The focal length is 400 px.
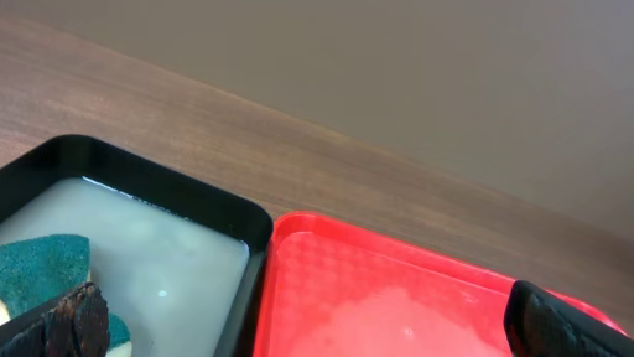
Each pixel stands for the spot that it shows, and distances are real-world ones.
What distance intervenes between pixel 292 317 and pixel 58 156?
22.1 centimetres

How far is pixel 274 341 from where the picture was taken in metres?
0.28

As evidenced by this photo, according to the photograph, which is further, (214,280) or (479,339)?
(479,339)

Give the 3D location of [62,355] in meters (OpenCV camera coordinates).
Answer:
(-0.051, 0.035, 0.080)

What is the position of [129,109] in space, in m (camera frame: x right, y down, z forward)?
(-0.215, -0.079, 0.450)

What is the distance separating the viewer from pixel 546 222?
2.185 feet

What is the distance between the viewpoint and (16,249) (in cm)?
22.4

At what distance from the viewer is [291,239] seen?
1.220ft

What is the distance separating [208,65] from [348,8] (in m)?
0.22

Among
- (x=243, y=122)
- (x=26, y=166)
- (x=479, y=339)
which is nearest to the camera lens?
(x=26, y=166)

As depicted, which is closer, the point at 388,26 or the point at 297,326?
the point at 297,326

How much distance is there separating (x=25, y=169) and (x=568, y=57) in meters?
0.67

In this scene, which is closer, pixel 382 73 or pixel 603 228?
pixel 382 73

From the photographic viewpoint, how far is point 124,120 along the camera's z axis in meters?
0.43

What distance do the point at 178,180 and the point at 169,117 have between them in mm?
176

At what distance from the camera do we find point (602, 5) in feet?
1.77

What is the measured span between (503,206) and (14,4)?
0.78 metres

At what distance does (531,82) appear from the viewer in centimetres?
59.8

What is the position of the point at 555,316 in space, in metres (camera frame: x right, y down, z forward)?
(0.046, 0.027, 0.079)

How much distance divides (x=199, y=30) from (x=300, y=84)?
16.1cm

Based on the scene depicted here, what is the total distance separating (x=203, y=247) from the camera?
323 mm

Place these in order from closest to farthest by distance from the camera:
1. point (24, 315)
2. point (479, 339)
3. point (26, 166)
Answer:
point (24, 315) → point (26, 166) → point (479, 339)

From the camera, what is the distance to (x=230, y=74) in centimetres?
58.6
